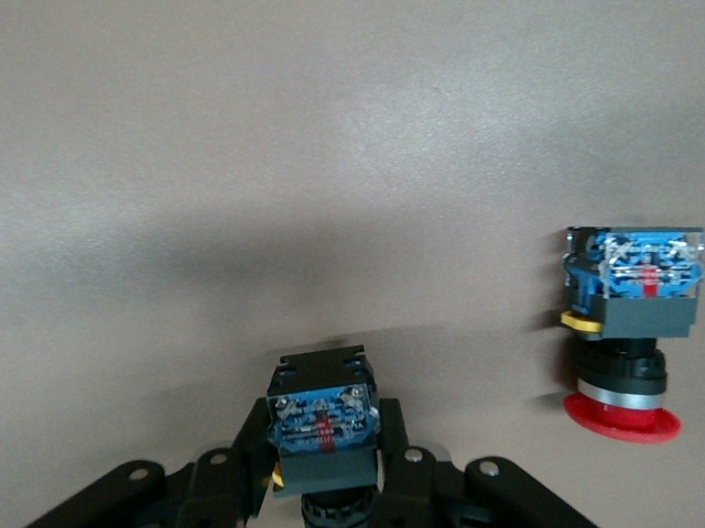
Q: Work out how far the red-capped button at (631, 331) is from the camera's viewpoint.
A: 0.148 m.
Q: Tell me the distance from the camera to pixel (323, 22).
A: 0.158 m.
Q: What is the depth value of pixel (431, 274)?
A: 0.174 m.
Q: distance pixel (237, 347) and the red-capped button at (631, 331)
A: 0.150 m.
Q: i need the depth for pixel (194, 409)
A: 0.185 m.
